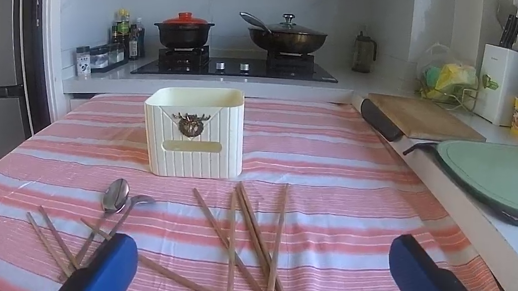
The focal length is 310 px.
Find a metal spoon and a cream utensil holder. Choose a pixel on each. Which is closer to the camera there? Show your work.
Metal spoon: pixel (115, 196), depth ≈ 41.0 cm
Cream utensil holder: pixel (193, 131), depth ≈ 47.0 cm
Depths: 41.0 < 47.0
Closer to the camera: metal spoon
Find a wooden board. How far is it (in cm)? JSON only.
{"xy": [421, 119], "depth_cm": 65.1}
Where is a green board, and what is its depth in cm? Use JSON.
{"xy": [516, 178], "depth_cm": 40.1}
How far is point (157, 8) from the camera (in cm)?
137.9
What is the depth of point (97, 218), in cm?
37.8
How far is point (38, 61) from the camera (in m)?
0.830
